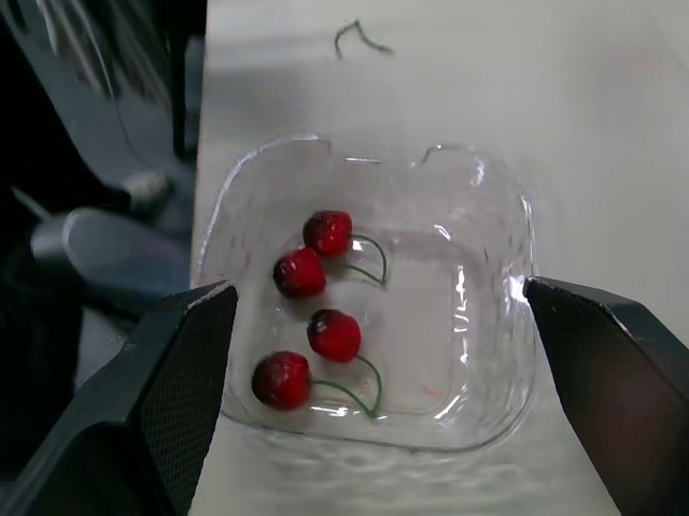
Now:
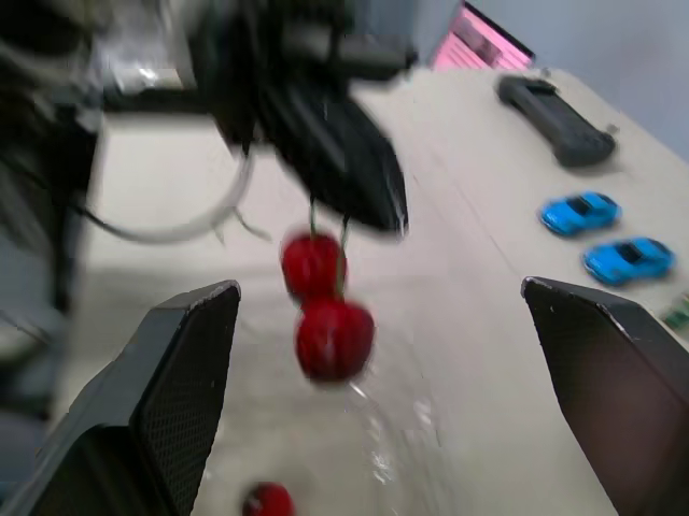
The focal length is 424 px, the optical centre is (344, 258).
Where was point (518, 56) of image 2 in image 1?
out of view
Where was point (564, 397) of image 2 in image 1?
on the gripper
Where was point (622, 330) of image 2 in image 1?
on the gripper
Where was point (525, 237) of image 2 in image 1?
out of view
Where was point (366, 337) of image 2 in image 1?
moved
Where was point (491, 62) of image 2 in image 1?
out of view
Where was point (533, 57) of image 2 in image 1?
out of view
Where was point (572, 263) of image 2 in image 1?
out of view
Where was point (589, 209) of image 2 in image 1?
out of view
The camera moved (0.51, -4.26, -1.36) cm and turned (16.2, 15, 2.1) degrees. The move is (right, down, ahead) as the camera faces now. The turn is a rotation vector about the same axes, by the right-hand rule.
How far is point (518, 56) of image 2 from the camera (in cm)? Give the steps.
Same point in image 1: out of view, so can't triangulate
Depth: about 86.9 cm
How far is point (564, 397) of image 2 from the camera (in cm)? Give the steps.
Same point in image 1: it moves with the camera, so can't triangulate
Depth: about 8.5 cm
